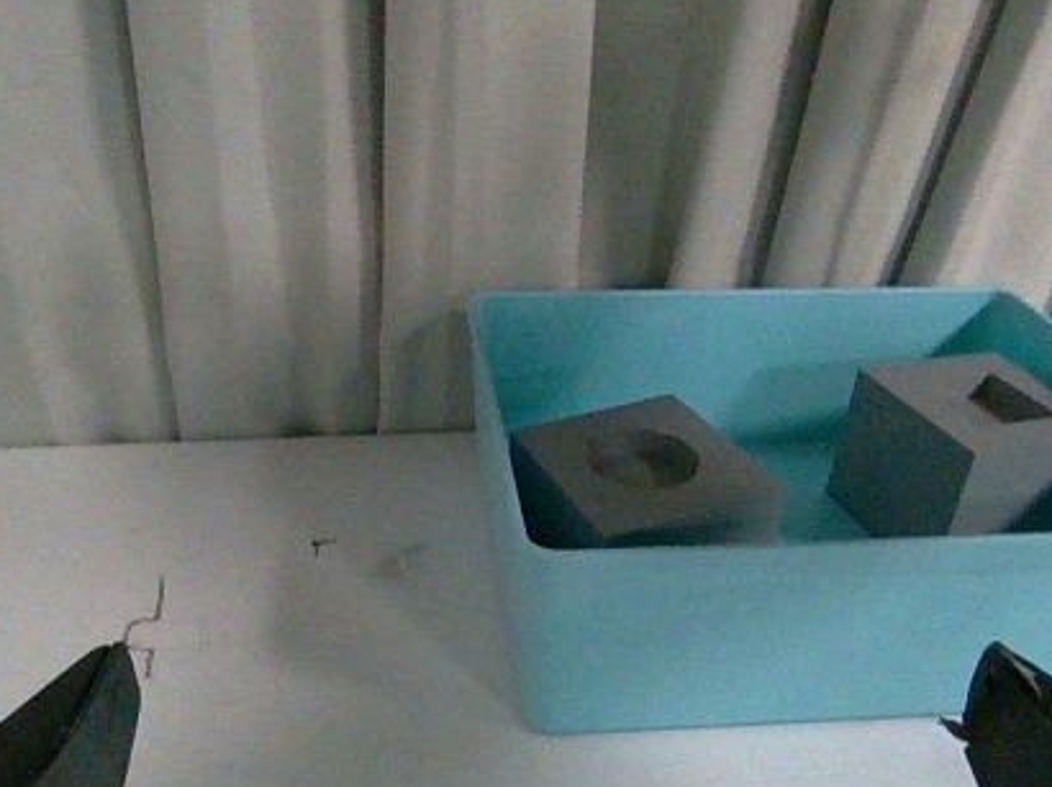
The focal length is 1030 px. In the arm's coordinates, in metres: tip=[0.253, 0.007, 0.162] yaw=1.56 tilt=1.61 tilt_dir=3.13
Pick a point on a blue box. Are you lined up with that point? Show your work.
Blue box: at (863, 654)
Spot straight below the gripper: below the picture
Gap right in the picture ≈ 0.171 m
Gap up in the picture ≈ 0.244 m
Picture right, in the arm's axes = (cos(yaw), sin(yaw)) = (cos(1.56), sin(1.56)) = (0.011, 1.000)
Picture up, in the arm's axes = (-sin(yaw), cos(yaw)) = (-1.000, 0.011)
Move = gap right × picture right + gap up × picture up = 0.171 × (0.011, 1.000) + 0.244 × (-1.000, 0.011) = (-0.242, 0.174) m
Target = tip + move = (0.253, 0.007) + (-0.242, 0.174) = (0.011, 0.181) m
Distance to move = √((-0.242)² + 0.174²) = 0.298 m
Lined up (within 0.02 m)? 0.298 ≥ 0.02, so no
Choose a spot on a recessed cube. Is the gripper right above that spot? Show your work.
Recessed cube: at (960, 444)
Spot straight below the gripper: below the picture
Gap right in the picture ≈ 0.243 m
Gap up in the picture ≈ 0.342 m
Picture right, in the arm's axes = (cos(yaw), sin(yaw)) = (cos(1.56), sin(1.56)) = (0.011, 1.000)
Picture up, in the arm's axes = (-sin(yaw), cos(yaw)) = (-1.000, 0.011)
Move = gap right × picture right + gap up × picture up = 0.243 × (0.011, 1.000) + 0.342 × (-1.000, 0.011) = (-0.339, 0.247) m
Target = tip + move = (0.253, 0.007) + (-0.339, 0.247) = (-0.086, 0.254) m
Distance to move = √((-0.339)² + 0.247²) = 0.419 m
Lined up (within 0.02 m)? 0.419 ≥ 0.02, so no
